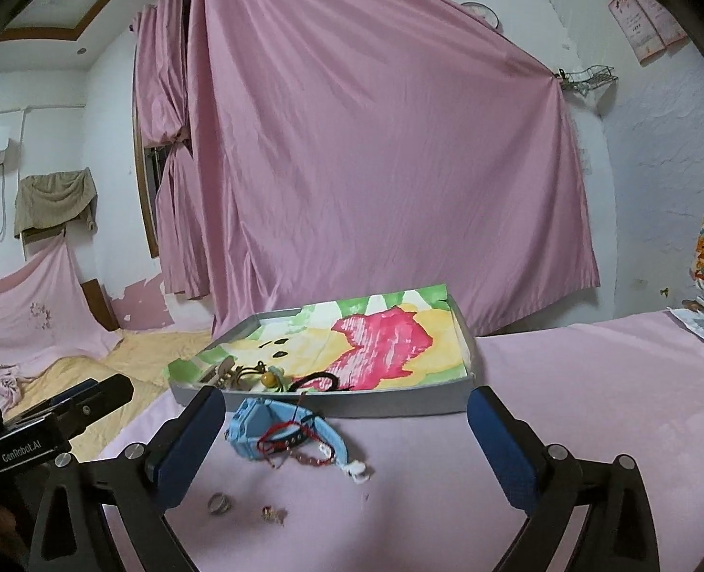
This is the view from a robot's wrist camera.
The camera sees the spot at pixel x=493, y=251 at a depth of 967 millimetres.
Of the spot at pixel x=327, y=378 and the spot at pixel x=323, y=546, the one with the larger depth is the spot at pixel x=327, y=378.
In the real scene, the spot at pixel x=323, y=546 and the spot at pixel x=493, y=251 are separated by 1033 millimetres, point to point.
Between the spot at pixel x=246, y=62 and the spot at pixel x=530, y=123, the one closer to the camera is the spot at pixel x=530, y=123.
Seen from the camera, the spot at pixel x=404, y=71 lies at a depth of 890 millimetres.
